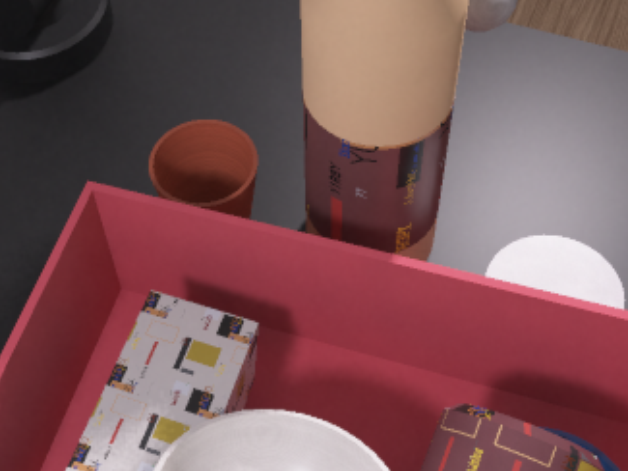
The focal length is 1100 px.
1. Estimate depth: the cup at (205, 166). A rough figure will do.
around 76 centimeters
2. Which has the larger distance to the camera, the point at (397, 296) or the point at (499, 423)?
the point at (397, 296)
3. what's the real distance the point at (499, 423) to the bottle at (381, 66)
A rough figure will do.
around 19 centimeters
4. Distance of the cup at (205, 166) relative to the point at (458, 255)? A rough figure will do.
around 18 centimeters
